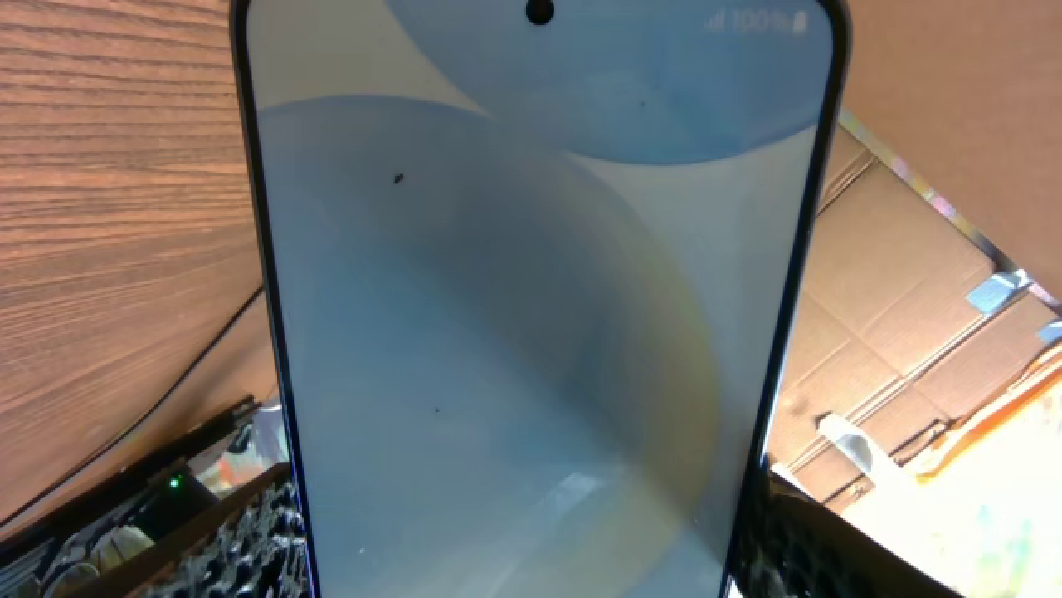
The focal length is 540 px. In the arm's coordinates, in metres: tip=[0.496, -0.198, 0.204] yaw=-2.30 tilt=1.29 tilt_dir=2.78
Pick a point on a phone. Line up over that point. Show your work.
Phone: pixel (536, 163)
Where the gripper would land: (527, 490)
Offset right in the image ~ 0.040 m
Offset up in the image ~ 0.025 m
Image right, in the arm's axes = (cos(yaw), sin(yaw)) = (cos(-2.30), sin(-2.30)) = (-0.666, -0.746)
Image up, in the arm's axes = (-sin(yaw), cos(yaw)) = (0.746, -0.666)
Move = offset right * image right + offset up * image up = 0.040 * (-0.666, -0.746) + 0.025 * (0.746, -0.666) = (-0.008, -0.046) m
Target = tip + move = (0.496, -0.198) + (-0.008, -0.046) = (0.488, -0.244) m
Length of the move = sqrt((-0.008)**2 + (-0.046)**2) = 0.047 m
Already lined up (within 0.02 m)? 0.047 >= 0.02, so no
